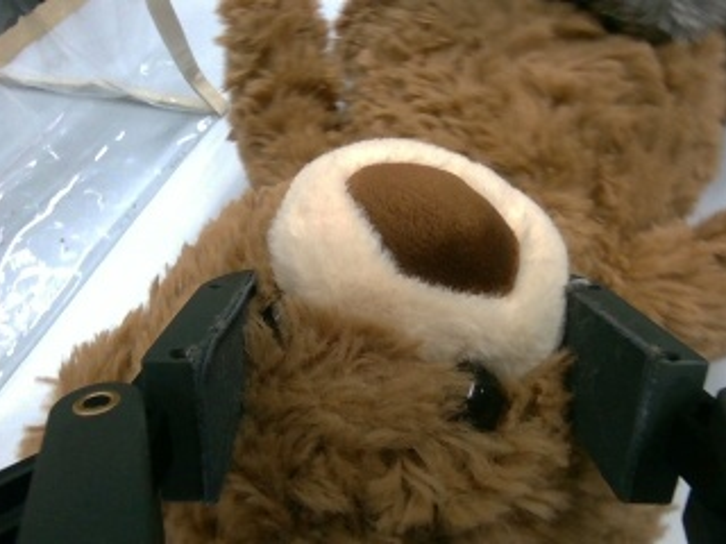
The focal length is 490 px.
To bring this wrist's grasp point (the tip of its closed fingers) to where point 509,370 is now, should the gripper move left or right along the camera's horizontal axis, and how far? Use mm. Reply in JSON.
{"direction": "right", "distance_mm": 19}

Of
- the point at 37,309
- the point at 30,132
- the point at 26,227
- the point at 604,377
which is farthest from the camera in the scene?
the point at 30,132

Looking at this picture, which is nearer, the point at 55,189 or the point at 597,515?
the point at 597,515

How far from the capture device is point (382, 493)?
8.4 centimetres

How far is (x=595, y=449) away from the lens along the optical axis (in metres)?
0.082

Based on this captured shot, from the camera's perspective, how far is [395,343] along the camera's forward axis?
9.1cm

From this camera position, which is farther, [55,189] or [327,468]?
[55,189]

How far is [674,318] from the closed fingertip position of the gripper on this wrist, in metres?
0.071

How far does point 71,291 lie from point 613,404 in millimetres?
246

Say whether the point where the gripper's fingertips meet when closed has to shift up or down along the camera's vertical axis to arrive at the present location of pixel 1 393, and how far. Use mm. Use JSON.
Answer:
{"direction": "down", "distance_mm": 46}

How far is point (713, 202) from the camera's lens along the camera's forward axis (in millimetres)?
238

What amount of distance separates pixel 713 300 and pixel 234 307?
114 mm

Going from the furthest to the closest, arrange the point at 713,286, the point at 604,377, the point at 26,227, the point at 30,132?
the point at 30,132 > the point at 26,227 > the point at 713,286 > the point at 604,377

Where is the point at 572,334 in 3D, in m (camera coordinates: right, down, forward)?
(0.039, 0.012, 0.092)

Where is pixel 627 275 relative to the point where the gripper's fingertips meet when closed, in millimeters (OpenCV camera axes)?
(64, -7, 21)

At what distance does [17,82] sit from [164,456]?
0.394 m

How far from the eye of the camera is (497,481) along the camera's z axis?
8.5 cm

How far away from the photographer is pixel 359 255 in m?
0.113

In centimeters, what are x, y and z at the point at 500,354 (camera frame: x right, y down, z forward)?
(2.5, 1.5, 9.0)

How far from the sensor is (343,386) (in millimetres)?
89

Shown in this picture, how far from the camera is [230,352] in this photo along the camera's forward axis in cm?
8.3

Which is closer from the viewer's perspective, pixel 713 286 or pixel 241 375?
pixel 241 375

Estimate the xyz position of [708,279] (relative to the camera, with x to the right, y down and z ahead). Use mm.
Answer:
(85, 2, 122)

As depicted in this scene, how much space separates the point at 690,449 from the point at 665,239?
0.281ft

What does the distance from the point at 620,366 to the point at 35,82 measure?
1.348 ft

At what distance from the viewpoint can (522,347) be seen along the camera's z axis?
0.090m
